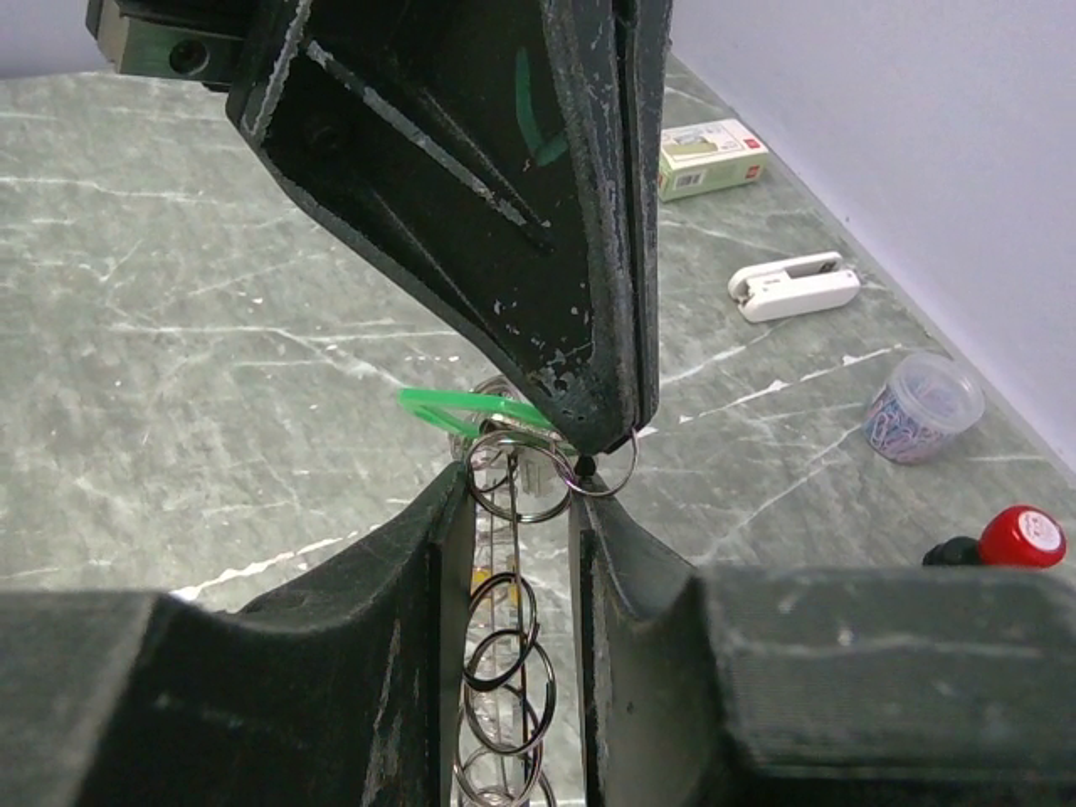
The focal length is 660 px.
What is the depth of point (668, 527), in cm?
41.0
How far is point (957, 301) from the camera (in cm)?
55.2
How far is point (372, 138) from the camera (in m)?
0.118
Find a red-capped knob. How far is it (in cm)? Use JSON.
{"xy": [1021, 537], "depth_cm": 35.5}
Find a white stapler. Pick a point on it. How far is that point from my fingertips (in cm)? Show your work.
Where the fingertips would meet: pixel (536, 473), depth ≈ 14.9 cm
White stapler: pixel (775, 290), depth ≈ 50.5 cm
Ahead = object depth - fingertip depth = 50.5 - 14.9 = 35.6 cm
Right of the fingertips ≈ 17.6 cm
Down from the fingertips ≈ -10.0 cm
Straight-line distance = √(ahead² + right² + down²) = √(35.6² + 17.6² + (-10.0)²) = 41.0 cm
